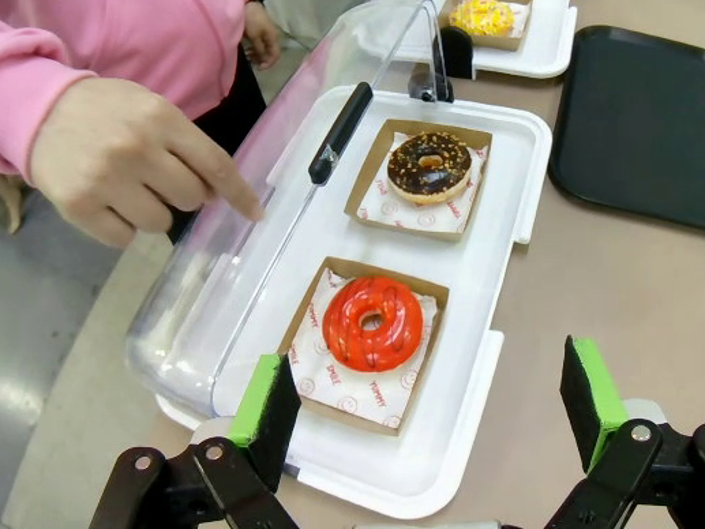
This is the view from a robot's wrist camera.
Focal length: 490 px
### To bring the lid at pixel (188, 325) to the chocolate donut at pixel (431, 167), should the robot move it toward the left or the right side of the image?
Options: right | left
right

### is the whole donut at pixel (360, 348) left or right of the lid in this picture?
Options: right | left
right

### Which is it for the chocolate donut at pixel (431, 167) to reach the lid: farther from the camera, or closer to it?
Options: closer | farther
closer

